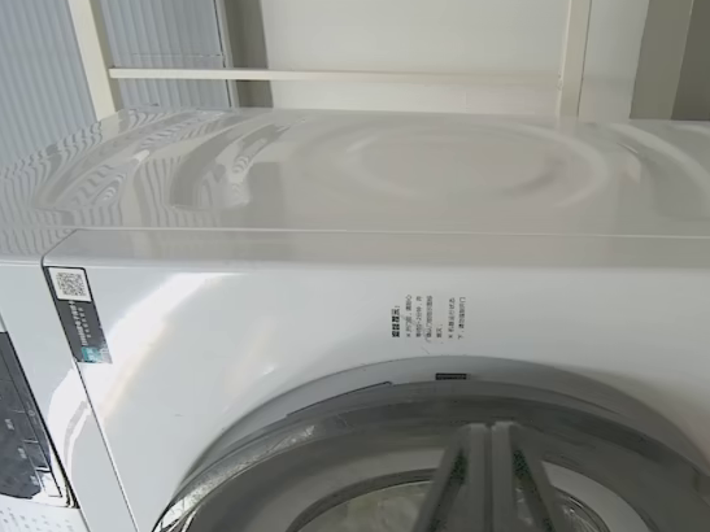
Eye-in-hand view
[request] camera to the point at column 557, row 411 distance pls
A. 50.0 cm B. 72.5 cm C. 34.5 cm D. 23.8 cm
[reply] C.
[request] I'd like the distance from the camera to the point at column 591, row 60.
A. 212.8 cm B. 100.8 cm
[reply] B.
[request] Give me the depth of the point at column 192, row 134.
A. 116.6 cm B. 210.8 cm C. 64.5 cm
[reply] C.
